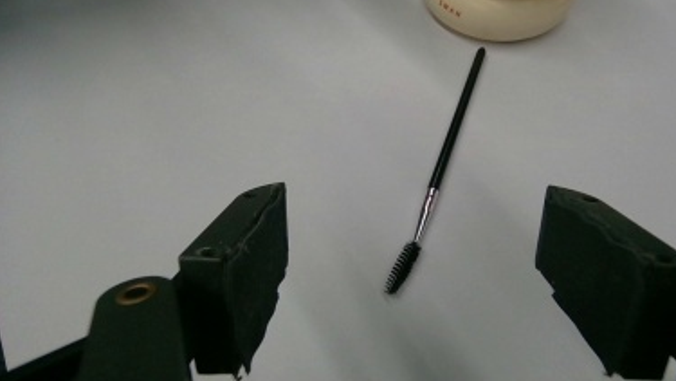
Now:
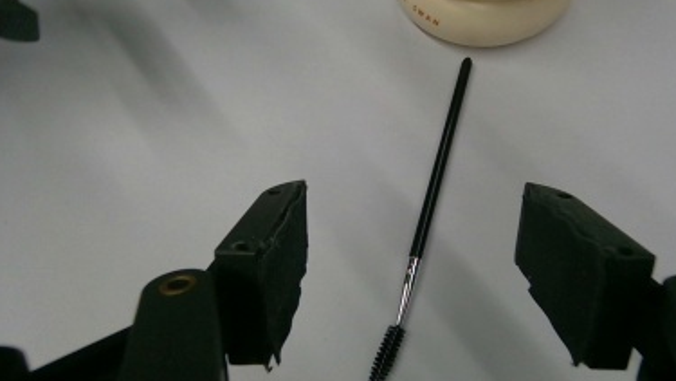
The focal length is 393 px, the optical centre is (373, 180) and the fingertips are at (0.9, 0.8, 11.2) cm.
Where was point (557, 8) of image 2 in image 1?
[561, 11]
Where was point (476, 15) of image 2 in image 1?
[493, 10]
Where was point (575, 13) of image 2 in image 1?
[575, 26]
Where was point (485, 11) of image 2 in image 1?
[501, 8]
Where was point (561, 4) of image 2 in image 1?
[564, 8]
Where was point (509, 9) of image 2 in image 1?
[521, 7]
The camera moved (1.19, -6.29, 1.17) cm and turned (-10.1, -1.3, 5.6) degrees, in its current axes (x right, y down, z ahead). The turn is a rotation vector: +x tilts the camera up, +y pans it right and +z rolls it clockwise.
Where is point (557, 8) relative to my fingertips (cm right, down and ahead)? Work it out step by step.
Same point in image 1: (561, 11)
Lens distortion: small
With the camera's turn undone = (561, 11) rotated by (10.1, 1.3, -5.6) degrees = (570, -102)
Shift in y = -102 - 8 = -110 px
Pixels from centre = -102 - 180 = -282 px
Depth = (focal length · move down - pixels from centre · move ahead) / shift = (393 · (-6.29) - (-282) · 1.17) / (-110) = (-2471.97 - (-329.94)) / (-110) = -2142.03 / (-110) = 19.5 cm
Right of the camera ≈ 9.3 cm
Down from the camera ≈ -8.6 cm
Offset = (right, down, depth) - fingertips = (9.3, -8.6, 19.5) - (0.9, 0.8, 11.2) = (8.4, -9.4, 8.3) cm
Between the fingers? no
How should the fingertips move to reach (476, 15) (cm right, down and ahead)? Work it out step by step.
Same point in image 1: (493, 10)
Lens distortion: small
With the camera's turn undone = (493, 10) rotated by (10.1, 1.3, -5.6) degrees = (493, -95)
Shift in y = -95 - 15 = -110 px
Pixels from centre = -95 - 180 = -275 px
Depth = (focal length · move down - pixels from centre · move ahead) / shift = (393 · (-6.29) - (-275) · 1.17) / (-110) = (-2471.97 - (-321.75)) / (-110) = -2150.22 / (-110) = 19.5 cm
Right of the camera = (x - centre x) · depth / focal length = (476 - 373) · 19.5 / 393 = 5.1 cm
Down from the camera = (y - centre y) · depth / focal length = (15 - 180) · 19.5 / 393 = -8.2 cm
Offset = (right, down, depth) - fingertips = (5.1, -8.2, 19.5) - (0.9, 0.8, 11.2) = (4.2, -9.0, 8.3) cm
Between the fingers? no
